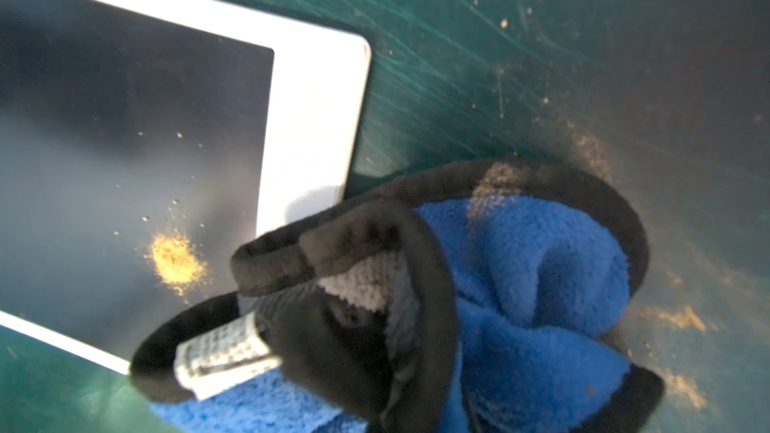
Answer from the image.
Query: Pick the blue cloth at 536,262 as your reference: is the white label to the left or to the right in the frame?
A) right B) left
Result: B) left
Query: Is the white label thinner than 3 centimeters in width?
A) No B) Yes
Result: B) Yes
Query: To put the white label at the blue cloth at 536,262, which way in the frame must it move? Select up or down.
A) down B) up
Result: B) up
